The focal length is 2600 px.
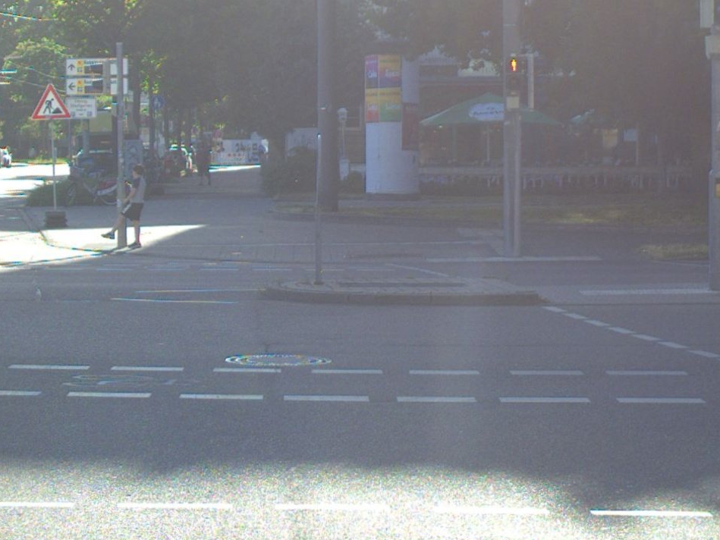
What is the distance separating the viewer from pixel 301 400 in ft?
54.0

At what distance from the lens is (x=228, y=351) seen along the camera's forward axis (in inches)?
781

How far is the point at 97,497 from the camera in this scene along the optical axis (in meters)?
11.8

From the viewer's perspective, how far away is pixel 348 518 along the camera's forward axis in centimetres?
1139

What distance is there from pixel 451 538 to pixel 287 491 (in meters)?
1.51

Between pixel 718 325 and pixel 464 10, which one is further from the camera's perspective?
pixel 464 10

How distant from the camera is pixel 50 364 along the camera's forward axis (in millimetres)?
18430

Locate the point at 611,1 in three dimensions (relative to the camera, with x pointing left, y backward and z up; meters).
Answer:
(-4.34, -44.73, 4.59)

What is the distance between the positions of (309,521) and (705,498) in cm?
209

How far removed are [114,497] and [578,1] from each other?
35.6 metres

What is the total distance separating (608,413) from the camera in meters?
15.9

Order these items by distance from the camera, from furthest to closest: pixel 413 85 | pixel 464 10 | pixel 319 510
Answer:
pixel 413 85
pixel 464 10
pixel 319 510

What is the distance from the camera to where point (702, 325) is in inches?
874

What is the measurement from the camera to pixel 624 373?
726 inches

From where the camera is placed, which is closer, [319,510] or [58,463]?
[319,510]

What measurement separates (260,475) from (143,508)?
4.40 feet

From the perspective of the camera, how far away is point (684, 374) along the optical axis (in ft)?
60.2

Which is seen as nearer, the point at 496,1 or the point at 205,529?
the point at 205,529

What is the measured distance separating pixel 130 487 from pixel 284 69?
60.9 metres

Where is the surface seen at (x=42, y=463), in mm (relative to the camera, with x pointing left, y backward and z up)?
(1595, -13029, -966)

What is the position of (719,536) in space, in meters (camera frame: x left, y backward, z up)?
(-1.51, -11.02, -1.11)

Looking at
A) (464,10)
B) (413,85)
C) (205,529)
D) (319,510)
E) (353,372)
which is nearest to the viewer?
(205,529)

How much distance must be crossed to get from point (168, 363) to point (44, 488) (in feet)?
21.8
